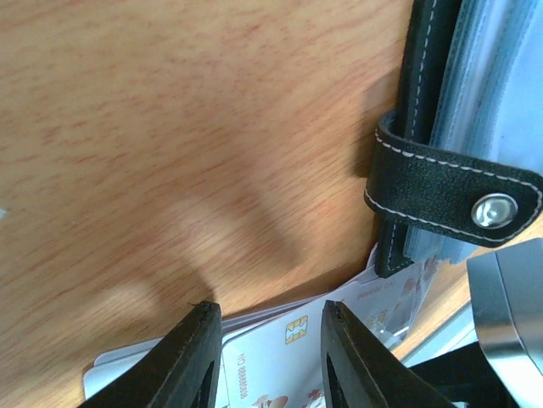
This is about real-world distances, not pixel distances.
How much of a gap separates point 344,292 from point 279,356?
0.033 meters

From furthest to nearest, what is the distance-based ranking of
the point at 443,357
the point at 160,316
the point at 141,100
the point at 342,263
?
the point at 443,357
the point at 342,263
the point at 160,316
the point at 141,100

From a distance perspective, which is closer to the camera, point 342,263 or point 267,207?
point 267,207

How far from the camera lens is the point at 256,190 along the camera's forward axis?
0.275 feet

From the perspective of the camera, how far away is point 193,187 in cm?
7.4

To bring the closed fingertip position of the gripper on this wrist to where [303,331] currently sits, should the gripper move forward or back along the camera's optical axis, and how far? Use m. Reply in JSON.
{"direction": "forward", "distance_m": 0.028}

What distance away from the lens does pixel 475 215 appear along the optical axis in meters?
0.081

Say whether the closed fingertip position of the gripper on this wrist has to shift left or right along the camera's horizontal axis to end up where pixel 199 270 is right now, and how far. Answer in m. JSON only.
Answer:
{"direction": "left", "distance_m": 0.019}

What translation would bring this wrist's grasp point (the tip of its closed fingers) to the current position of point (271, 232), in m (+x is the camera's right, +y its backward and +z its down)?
(0.000, 0.002, -0.025)

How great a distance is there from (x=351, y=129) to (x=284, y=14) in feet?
0.118

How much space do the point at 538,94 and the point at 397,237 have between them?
0.199 ft

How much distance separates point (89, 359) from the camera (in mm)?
83

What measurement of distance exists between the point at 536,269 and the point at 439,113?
0.168 ft

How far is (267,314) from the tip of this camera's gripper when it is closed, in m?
0.015

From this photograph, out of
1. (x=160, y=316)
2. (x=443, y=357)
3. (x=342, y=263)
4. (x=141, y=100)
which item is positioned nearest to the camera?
(x=141, y=100)

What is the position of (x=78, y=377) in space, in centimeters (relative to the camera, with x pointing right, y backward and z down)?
(-4.8, -8.4, 4.5)

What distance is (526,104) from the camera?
0.329 feet

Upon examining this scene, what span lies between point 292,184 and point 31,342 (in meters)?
0.070

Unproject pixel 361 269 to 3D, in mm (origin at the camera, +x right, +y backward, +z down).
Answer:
(36, -128, 26)

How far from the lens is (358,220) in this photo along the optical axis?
0.366ft

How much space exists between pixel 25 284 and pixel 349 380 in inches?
2.72

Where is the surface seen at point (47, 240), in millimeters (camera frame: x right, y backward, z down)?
(-43, -64, 8)

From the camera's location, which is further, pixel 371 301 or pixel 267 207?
pixel 371 301

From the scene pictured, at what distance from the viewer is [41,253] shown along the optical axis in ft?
0.211

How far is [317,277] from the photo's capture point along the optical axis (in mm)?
115

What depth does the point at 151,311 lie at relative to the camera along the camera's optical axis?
0.085m
